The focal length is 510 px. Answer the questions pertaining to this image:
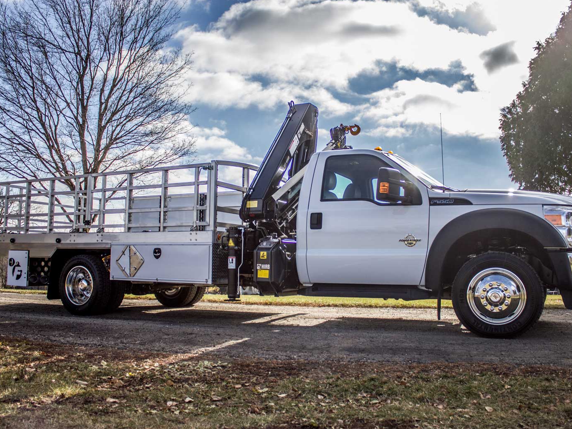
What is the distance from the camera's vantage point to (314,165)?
694 centimetres

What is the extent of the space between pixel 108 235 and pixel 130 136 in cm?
986

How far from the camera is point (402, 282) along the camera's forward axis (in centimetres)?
631

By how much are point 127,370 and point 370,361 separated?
84.1 inches

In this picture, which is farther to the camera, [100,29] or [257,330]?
[100,29]

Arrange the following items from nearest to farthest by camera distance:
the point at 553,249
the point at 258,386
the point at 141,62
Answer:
1. the point at 258,386
2. the point at 553,249
3. the point at 141,62

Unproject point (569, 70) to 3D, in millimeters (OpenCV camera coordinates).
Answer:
(7874, -4012, 14179)

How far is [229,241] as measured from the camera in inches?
285

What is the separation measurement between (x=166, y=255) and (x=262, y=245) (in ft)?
5.47

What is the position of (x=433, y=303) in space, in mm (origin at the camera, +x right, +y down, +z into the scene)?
(2960, 1799, 10283)

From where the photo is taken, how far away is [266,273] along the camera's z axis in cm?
682

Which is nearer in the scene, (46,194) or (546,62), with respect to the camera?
(46,194)

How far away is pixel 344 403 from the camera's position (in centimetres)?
344

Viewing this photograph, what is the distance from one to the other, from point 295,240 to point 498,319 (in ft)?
9.67

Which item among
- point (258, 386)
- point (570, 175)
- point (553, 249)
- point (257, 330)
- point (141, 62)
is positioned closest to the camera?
point (258, 386)

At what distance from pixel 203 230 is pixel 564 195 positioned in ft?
15.7

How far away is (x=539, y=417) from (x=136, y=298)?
10607mm

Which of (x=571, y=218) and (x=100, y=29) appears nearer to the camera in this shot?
(x=571, y=218)

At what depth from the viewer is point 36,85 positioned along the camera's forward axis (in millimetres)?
16773

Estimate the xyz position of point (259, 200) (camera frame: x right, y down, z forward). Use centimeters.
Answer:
(-39, -21, 756)

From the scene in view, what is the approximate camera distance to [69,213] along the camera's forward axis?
8.92m

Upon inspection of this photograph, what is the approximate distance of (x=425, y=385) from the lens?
3781 millimetres

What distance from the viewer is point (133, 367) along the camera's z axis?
14.5ft
